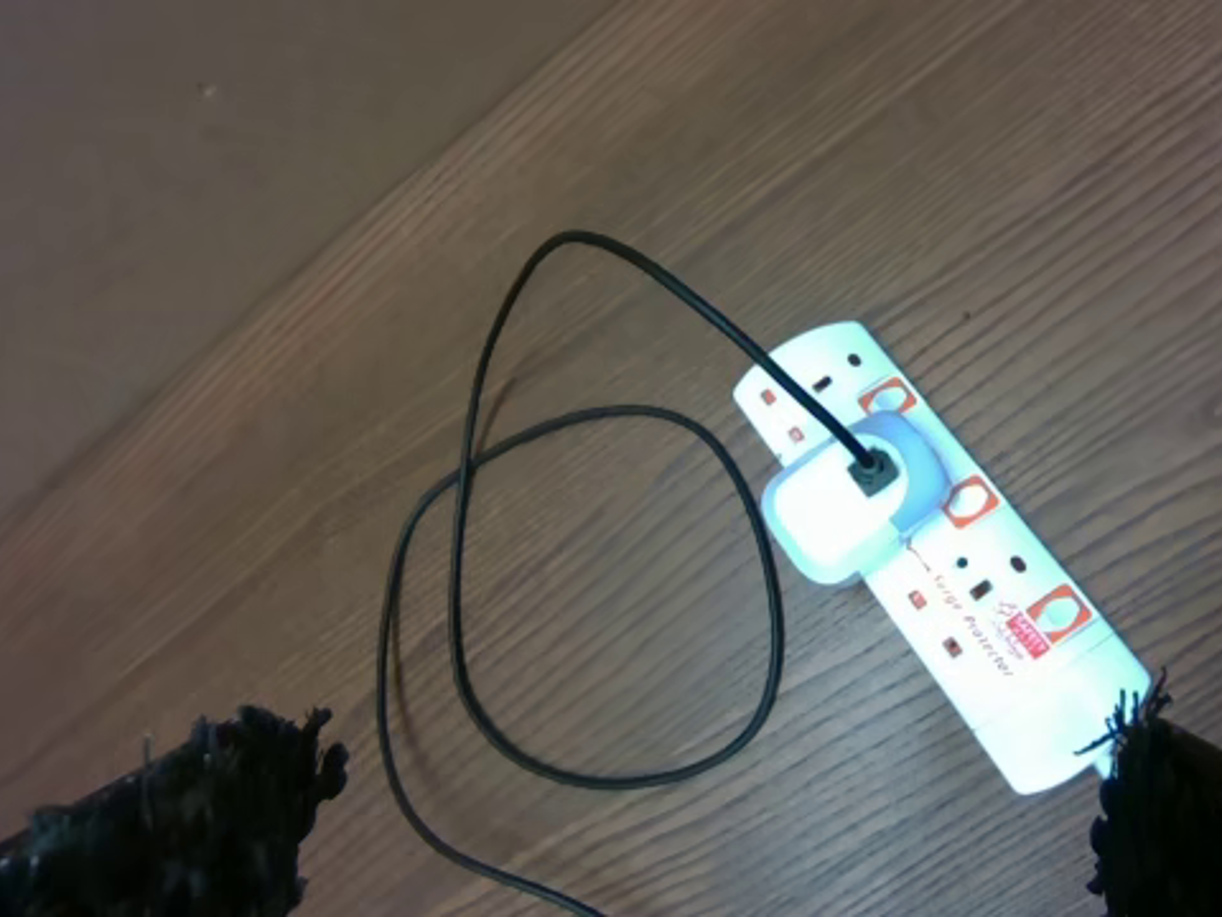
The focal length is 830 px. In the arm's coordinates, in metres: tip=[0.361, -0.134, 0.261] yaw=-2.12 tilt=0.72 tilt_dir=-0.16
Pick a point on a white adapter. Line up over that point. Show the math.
White adapter: at (821, 510)
Where the gripper would land: (922, 679)
Gap right in the image ≈ -0.030 m
Gap up in the image ≈ 0.064 m
Image right, in the arm's axes = (cos(yaw), sin(yaw)) = (cos(-2.12), sin(-2.12)) = (-0.522, -0.853)
Image up, in the arm's axes = (-sin(yaw), cos(yaw)) = (0.853, -0.522)
Move = gap right × image right + gap up × image up = -0.030 × (-0.522, -0.853) + 0.064 × (0.853, -0.522) = (0.070, -0.008) m
Target = tip + move = (0.361, -0.134) + (0.070, -0.008) = (0.431, -0.142) m
Distance to move = √(0.070² + (-0.008)²) = 0.070 m
Already lined up (within 0.02 m)? 0.070 ≥ 0.02, so no
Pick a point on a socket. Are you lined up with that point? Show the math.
Socket: at (1001, 648)
Where the gripper would land: (922, 679)
Gap right in the image ≈ 0.032 m
Gap up in the image ≈ 0.013 m
Image right, in the arm's axes = (cos(yaw), sin(yaw)) = (cos(-2.12), sin(-2.12)) = (-0.522, -0.853)
Image up, in the arm's axes = (-sin(yaw), cos(yaw)) = (0.853, -0.522)
Move = gap right × image right + gap up × image up = 0.032 × (-0.522, -0.853) + 0.013 × (0.853, -0.522) = (-0.006, -0.034) m
Target = tip + move = (0.361, -0.134) + (-0.006, -0.034) = (0.355, -0.168) m
Distance to move = √((-0.006)² + (-0.034)²) = 0.035 m
Lined up (within 0.02 m)? 0.035 ≥ 0.02, so no
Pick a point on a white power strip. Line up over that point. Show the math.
White power strip: at (981, 587)
Where the gripper would land: (922, 679)
Gap right in the image ≈ 0.026 m
Gap up in the image ≈ 0.036 m
Image right, in the arm's axes = (cos(yaw), sin(yaw)) = (cos(-2.12), sin(-2.12)) = (-0.522, -0.853)
Image up, in the arm's axes = (-sin(yaw), cos(yaw)) = (0.853, -0.522)
Move = gap right × image right + gap up × image up = 0.026 × (-0.522, -0.853) + 0.036 × (0.853, -0.522) = (0.017, -0.041) m
Target = tip + move = (0.361, -0.134) + (0.017, -0.041) = (0.378, -0.175) m
Distance to move = √(0.017² + (-0.041)²) = 0.044 m
Already lined up (within 0.02 m)? 0.044 ≥ 0.02, so no
